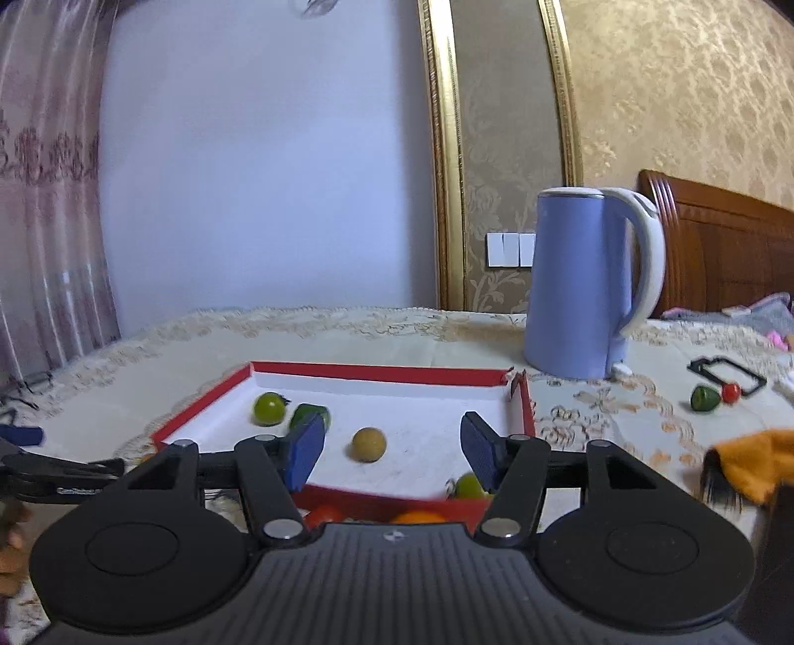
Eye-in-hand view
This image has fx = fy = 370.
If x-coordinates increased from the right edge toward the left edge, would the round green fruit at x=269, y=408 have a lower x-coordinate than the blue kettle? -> no
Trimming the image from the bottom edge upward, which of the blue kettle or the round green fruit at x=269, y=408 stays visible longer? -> the blue kettle
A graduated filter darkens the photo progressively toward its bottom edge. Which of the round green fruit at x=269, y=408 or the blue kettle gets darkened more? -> the round green fruit
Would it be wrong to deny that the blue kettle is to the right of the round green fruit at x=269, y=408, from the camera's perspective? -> yes
